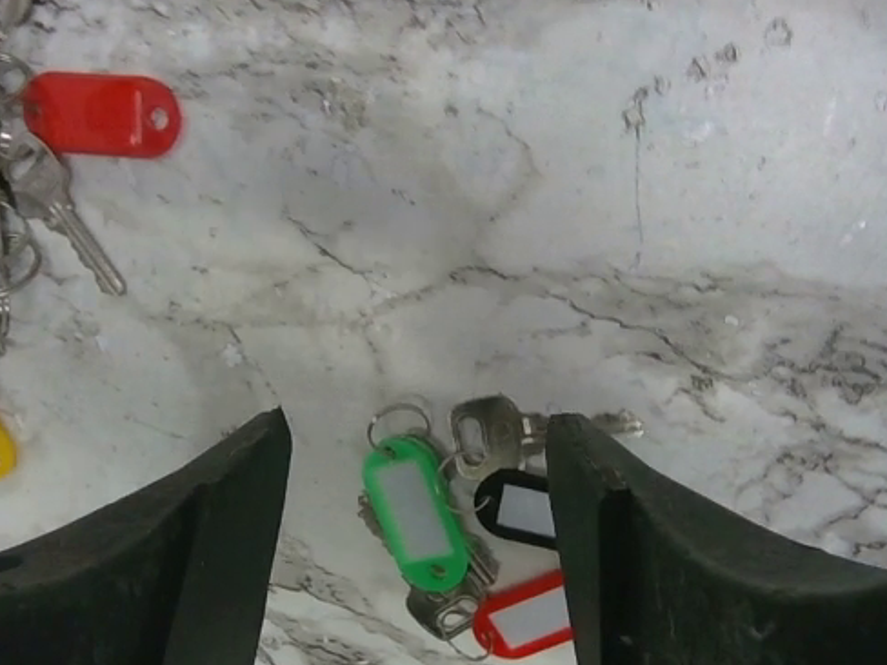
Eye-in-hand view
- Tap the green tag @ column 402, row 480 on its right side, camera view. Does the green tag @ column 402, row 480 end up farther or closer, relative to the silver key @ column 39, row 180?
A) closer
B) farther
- A)
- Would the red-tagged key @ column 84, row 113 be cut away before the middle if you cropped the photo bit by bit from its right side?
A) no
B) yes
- A)
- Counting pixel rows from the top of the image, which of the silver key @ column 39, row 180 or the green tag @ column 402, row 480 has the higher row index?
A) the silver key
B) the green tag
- B)
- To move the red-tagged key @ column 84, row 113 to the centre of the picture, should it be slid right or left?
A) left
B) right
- B)
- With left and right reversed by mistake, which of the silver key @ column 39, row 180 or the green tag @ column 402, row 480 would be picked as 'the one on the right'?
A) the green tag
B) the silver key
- B)
